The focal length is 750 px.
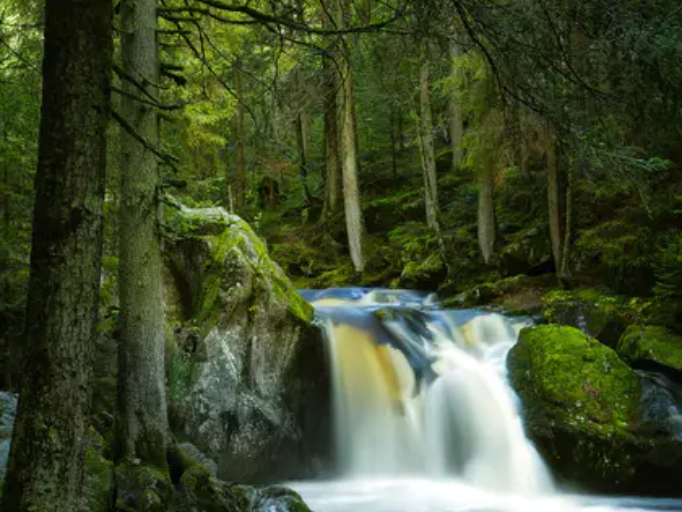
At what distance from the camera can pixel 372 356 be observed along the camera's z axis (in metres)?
15.0

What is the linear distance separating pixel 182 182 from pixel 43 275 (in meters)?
4.25

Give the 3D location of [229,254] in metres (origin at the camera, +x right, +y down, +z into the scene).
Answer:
(-2.05, -0.03, 13.70)

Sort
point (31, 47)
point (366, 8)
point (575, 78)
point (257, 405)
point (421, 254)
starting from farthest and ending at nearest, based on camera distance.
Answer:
point (421, 254) → point (257, 405) → point (31, 47) → point (366, 8) → point (575, 78)

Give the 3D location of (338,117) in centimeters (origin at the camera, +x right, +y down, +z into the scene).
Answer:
(-12, -454, 2512)

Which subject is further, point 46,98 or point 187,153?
point 187,153

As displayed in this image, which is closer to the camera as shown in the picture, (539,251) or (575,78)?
(575,78)

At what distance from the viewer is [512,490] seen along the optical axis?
1258cm

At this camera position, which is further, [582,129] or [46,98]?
[582,129]

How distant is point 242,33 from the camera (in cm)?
1654

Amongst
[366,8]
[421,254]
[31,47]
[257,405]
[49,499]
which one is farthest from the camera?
[421,254]

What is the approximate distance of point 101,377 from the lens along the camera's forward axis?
11993 mm

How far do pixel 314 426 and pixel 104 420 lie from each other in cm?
471

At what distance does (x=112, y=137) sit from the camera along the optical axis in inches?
402

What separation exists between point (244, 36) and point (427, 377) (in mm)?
8294

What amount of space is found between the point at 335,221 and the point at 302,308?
13261mm

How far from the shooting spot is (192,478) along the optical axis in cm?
844

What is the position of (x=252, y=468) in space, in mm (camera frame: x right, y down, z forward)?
(-1581, 3782, 13157)

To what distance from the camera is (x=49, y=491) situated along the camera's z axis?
3.87 m

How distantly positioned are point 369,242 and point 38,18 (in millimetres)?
17605

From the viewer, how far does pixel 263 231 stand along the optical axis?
31594 millimetres

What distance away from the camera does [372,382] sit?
14.6 metres

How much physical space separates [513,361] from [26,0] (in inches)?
377
